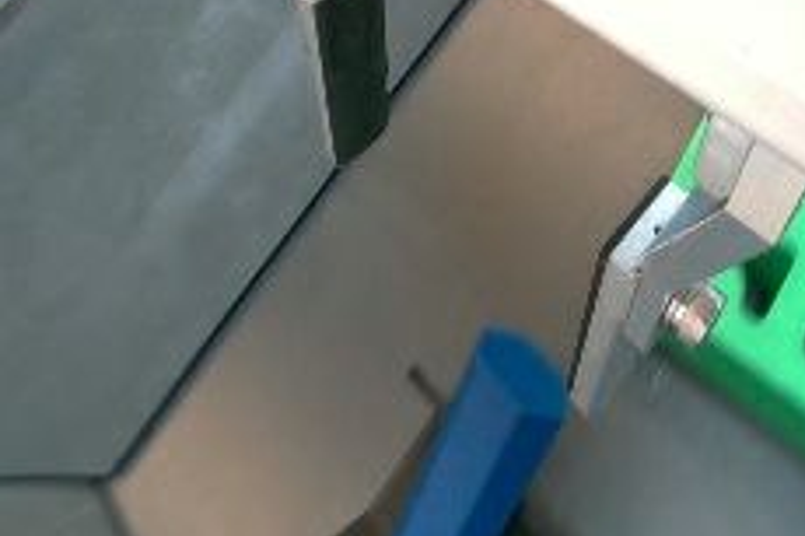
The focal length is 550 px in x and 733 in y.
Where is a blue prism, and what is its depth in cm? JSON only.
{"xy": [509, 408], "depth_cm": 23.7}
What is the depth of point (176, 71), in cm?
39.3
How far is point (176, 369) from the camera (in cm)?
42.7
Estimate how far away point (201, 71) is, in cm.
39.7
